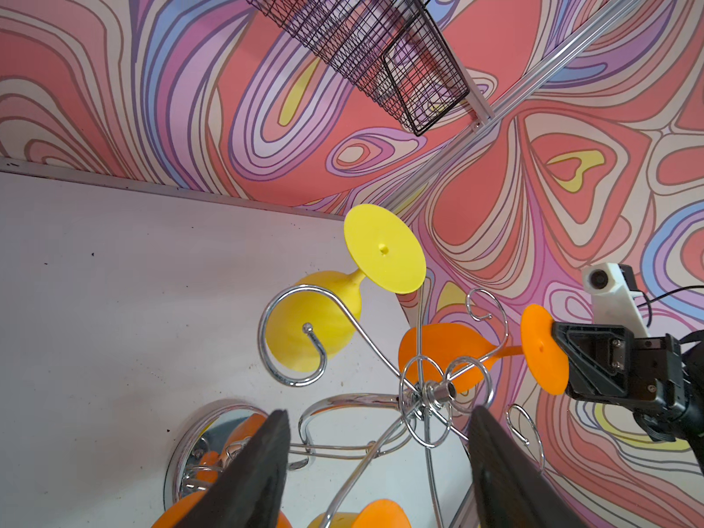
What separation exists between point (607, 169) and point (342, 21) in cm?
59.8

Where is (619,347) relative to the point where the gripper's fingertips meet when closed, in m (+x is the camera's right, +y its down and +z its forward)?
(0.259, 0.028, 0.179)

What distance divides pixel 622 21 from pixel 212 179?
902 mm

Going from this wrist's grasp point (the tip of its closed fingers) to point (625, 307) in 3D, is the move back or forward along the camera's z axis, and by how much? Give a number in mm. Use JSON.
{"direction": "forward", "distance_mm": 205}

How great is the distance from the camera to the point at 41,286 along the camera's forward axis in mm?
370

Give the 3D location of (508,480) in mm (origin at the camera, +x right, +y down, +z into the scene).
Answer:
(36, 47, 66)

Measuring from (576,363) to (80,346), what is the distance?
53.6cm

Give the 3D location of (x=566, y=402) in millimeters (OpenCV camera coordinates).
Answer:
(490, 294, 638)

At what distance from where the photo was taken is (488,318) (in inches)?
28.94

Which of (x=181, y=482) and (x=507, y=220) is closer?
(x=181, y=482)

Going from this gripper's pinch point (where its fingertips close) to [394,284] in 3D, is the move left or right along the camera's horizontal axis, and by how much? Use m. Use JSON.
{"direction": "right", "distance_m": 0.024}

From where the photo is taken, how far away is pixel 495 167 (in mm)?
739

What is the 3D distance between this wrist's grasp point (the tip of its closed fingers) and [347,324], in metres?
0.20

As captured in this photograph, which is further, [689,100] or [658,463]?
[658,463]

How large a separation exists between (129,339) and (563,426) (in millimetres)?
845

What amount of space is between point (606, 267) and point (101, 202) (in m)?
0.67

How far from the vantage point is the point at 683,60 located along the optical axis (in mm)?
510

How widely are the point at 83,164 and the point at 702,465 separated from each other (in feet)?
2.75

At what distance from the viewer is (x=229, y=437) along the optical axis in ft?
1.33

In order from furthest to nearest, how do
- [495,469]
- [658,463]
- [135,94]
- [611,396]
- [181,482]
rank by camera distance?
[658,463] > [135,94] > [181,482] > [611,396] > [495,469]

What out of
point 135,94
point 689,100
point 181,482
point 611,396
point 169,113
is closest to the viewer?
point 611,396

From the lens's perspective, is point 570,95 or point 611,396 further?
point 570,95

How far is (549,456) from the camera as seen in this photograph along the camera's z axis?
26.12 inches

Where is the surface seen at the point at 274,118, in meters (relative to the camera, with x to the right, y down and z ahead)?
(-0.136, -0.244, 0.538)

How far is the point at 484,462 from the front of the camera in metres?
0.08

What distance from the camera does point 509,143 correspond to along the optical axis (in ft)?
2.35

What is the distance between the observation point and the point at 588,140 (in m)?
0.61
